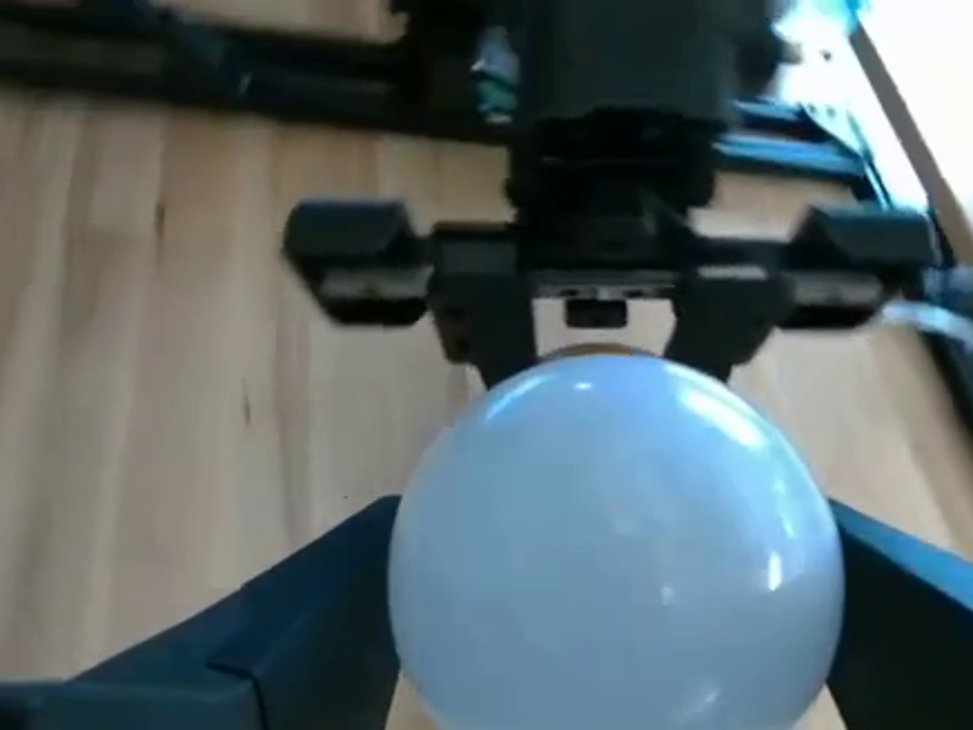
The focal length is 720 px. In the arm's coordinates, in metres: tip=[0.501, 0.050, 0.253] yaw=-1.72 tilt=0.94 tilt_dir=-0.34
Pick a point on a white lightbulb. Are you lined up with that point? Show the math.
White lightbulb: at (615, 568)
Spot straight below the gripper: (608, 525)
Gap right in the picture ≈ -0.009 m
Gap up in the picture ≈ -0.016 m
Picture right, in the arm's axes = (cos(yaw), sin(yaw)) = (cos(-1.72), sin(-1.72)) = (-0.149, -0.989)
Picture up, in the arm's axes = (-sin(yaw), cos(yaw)) = (0.989, -0.149)
Move = gap right · picture right + gap up · picture up = -0.009 · (-0.149, -0.989) + (-0.016) · (0.989, -0.149) = (-0.014, 0.011) m
New position = tip + move = (0.501, 0.050) + (-0.014, 0.011) = (0.487, 0.061) m
Distance to move = √((-0.014)² + 0.011²) = 0.018 m
Lined up (within 0.02 m)? 0.018 < 0.02, so yes
